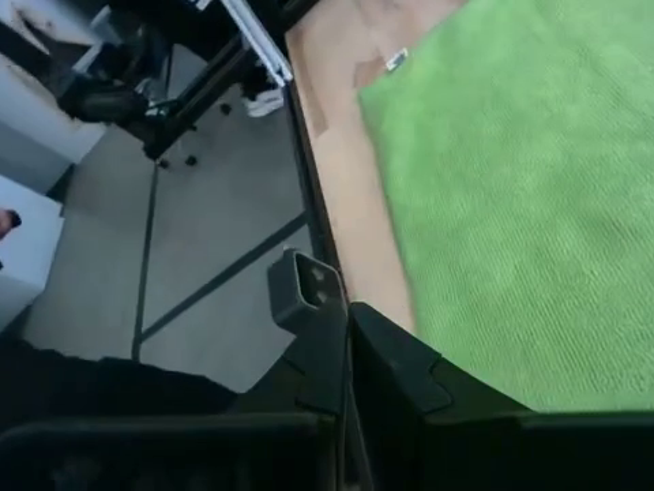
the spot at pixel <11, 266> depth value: 3.28 metres.
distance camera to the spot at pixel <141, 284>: 2.41 metres.
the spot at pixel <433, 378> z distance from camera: 0.07 metres.
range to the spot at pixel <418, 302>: 0.27 metres.
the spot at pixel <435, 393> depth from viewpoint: 0.06 metres.
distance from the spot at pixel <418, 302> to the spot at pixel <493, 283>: 0.05 metres.
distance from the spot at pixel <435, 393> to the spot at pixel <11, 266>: 4.03 metres.
